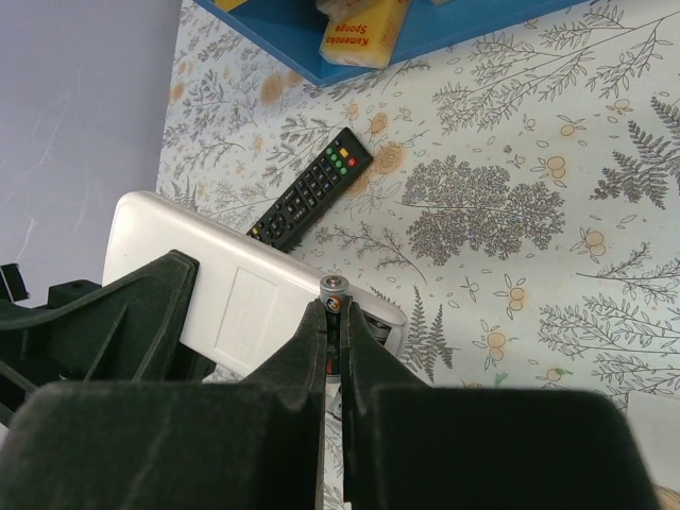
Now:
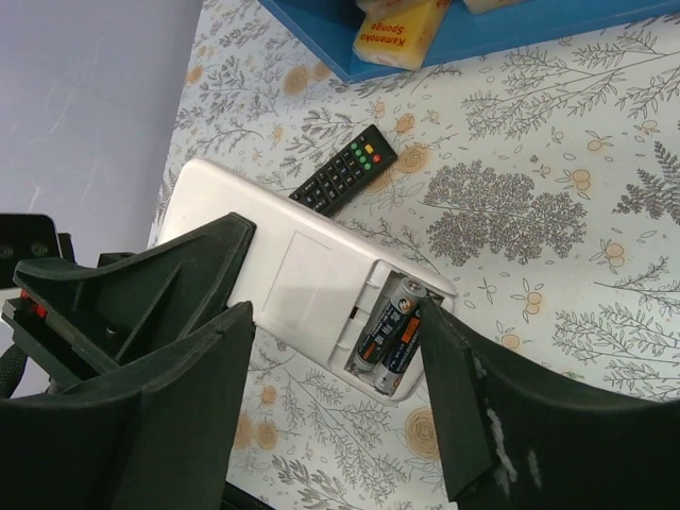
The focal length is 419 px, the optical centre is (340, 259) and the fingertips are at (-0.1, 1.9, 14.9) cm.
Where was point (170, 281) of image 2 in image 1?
[118, 323]
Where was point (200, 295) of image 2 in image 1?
[150, 337]
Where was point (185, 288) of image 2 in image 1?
[135, 330]
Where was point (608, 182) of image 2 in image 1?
[583, 167]
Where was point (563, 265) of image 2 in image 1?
[544, 257]
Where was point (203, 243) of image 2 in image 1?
[146, 284]
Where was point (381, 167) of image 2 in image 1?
[358, 170]
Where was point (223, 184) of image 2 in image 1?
[162, 219]
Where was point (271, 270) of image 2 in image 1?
[219, 307]
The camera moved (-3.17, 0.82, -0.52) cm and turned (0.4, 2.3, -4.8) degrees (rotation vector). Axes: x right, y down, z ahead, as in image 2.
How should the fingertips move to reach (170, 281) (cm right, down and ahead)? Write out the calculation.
Match in image 1: (118, 323)
Lens distortion: small
Corrected for the turn = (118, 323) rotated by (-0.4, -2.3, 4.8) degrees = (91, 308)
Parallax in x = 91 - 170 = -79 px
Pixels from centre = 91 - 340 = -249 px
Depth = (focal length · move right - pixels from centre · move ahead) / parallax = (419 · (-3.17) - (-249) · (-0.52)) / (-79) = (-1328.23 - 129.48) / (-79) = -1457.71 / (-79) = 18.5 cm
Right of the camera = (x - centre x) · depth / focal length = (170 - 340) · 18.5 / 419 = -7.5 cm
Down from the camera = (y - centre y) · depth / focal length = (281 - 259) · 18.5 / 419 = 1.0 cm
Offset = (right, down, depth) - fingertips = (-7.5, 1.0, 18.5) - (-0.1, 1.9, 14.9) = (-7.4, -0.9, 3.6) cm
If I closed now, would that point be between the fingertips? no
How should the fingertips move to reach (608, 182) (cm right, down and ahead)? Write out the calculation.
Match in image 1: (583, 167)
Lens distortion: small
Corrected for the turn = (583, 167) rotated by (-0.4, -2.3, 4.8) degrees = (567, 192)
Parallax in x = 567 - 608 = -41 px
Pixels from centre = 567 - 340 = 227 px
Depth = (focal length · move right - pixels from centre · move ahead) / parallax = (419 · (-3.17) - 227 · (-0.52)) / (-41) = (-1328.23 - (-118.04)) / (-41) = -1210.19 / (-41) = 29.5 cm
Right of the camera ≈ 19.1 cm
Down from the camera ≈ -5.5 cm
Offset = (right, down, depth) - fingertips = (19.1, -5.5, 29.5) - (-0.1, 1.9, 14.9) = (19.2, -7.4, 14.6) cm
If I closed now, would that point be between the fingertips? no
